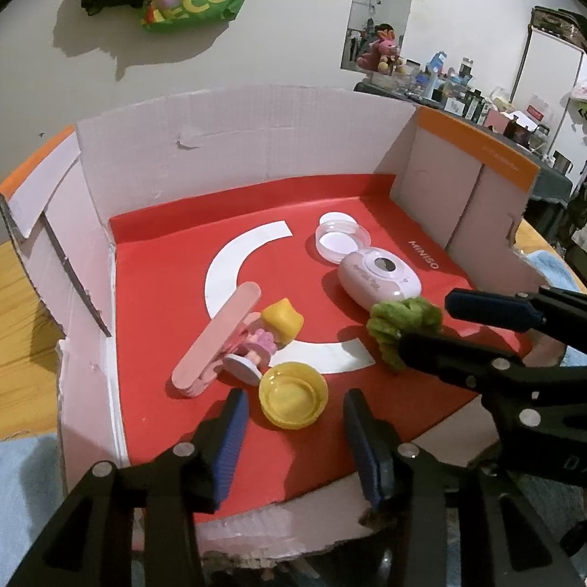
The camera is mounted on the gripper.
Which way along the image's horizontal axis does the green fuzzy toy need to go to meet the yellow cap near (293, 392)? Reply with left or right.
left
if the fingers only open to 7 centimetres, is the yellow cap near (293, 392) too wide for them?
no
